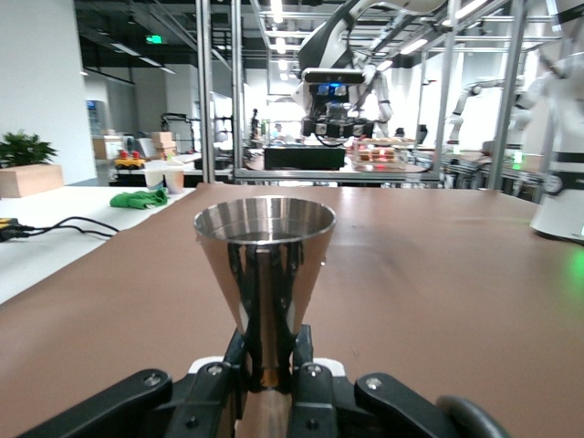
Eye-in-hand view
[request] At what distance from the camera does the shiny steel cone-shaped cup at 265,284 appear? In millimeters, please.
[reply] Approx. 106 mm.
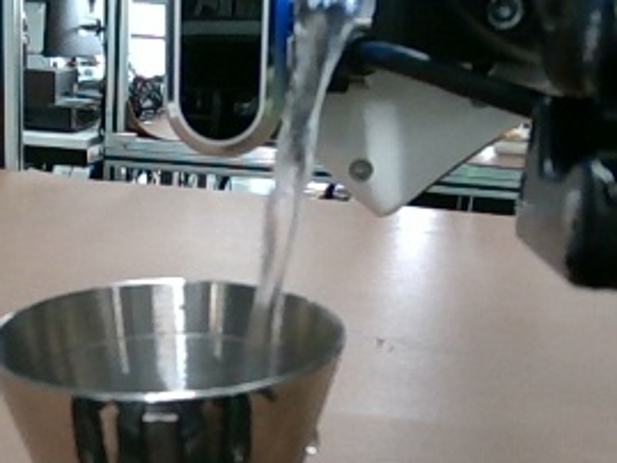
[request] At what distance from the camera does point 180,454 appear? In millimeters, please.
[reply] Approx. 101 mm.
